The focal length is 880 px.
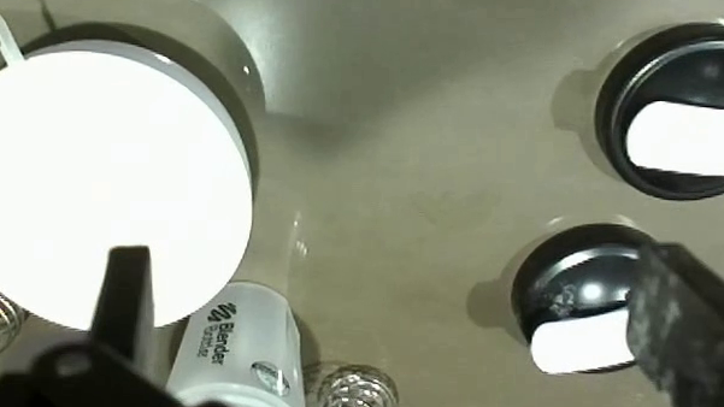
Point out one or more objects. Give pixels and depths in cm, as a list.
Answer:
- thin white handle [5,39]: 38.9 cm

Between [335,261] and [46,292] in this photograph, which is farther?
[335,261]

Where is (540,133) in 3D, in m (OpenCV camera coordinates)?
(0.098, -0.040, 0.514)

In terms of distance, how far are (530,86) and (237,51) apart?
161 mm

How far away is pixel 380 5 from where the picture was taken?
0.48 m

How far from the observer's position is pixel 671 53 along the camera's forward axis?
47.6 cm

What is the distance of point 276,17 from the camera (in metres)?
0.48

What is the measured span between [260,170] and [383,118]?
7.7cm

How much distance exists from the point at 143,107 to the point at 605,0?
0.24 metres

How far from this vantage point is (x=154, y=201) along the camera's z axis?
450 mm

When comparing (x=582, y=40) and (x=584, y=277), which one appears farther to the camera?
(x=584, y=277)

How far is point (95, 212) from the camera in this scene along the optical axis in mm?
452

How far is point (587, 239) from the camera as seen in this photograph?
0.53m

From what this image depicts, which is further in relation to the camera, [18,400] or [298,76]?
[298,76]

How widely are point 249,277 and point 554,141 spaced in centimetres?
19.7

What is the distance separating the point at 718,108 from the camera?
46.4cm

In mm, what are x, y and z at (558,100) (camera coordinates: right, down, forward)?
(106, -57, 505)

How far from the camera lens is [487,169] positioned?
522 millimetres
